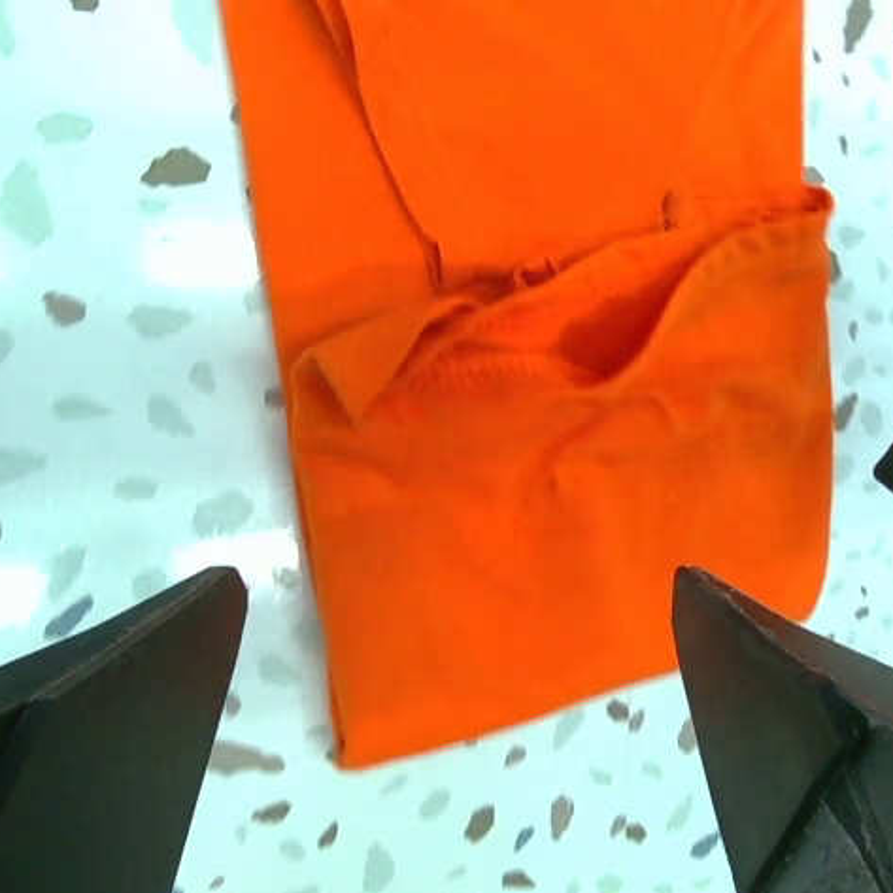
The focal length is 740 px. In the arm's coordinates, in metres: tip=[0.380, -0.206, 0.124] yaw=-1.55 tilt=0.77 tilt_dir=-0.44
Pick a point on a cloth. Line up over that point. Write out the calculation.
Cloth: pixel (544, 250)
Going straight down, the gripper lands at: (342, 485)
Gap right in the picture ≈ 0.071 m
Gap up in the picture ≈ 0.078 m
Picture right, in the arm's axes = (cos(yaw), sin(yaw)) = (cos(-1.55), sin(-1.55)) = (0.021, -1.000)
Picture up, in the arm's axes = (-sin(yaw), cos(yaw)) = (1.000, 0.021)
Move = gap right · picture right + gap up · picture up = 0.071 · (0.021, -1.000) + 0.078 · (1.000, 0.021) = (0.079, -0.069) m
Goal = tip + move = (0.380, -0.206) + (0.079, -0.069) = (0.459, -0.275) m
Length of the move = √(0.079² + (-0.069)²) = 0.105 m
Lined up before moving (within 0.02 m)? 0.105 ≥ 0.02, so no
